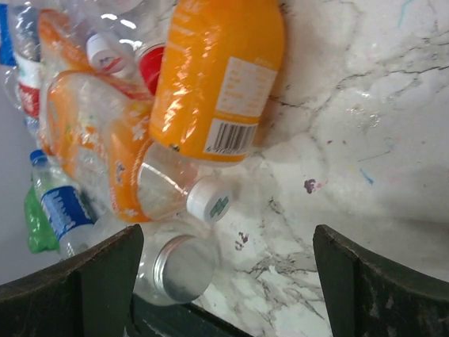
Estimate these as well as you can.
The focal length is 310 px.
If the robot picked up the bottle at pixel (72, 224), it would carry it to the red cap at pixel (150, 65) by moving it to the right in the frame.
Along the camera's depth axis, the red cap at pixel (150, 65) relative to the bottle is closer.
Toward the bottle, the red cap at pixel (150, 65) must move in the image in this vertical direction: down.
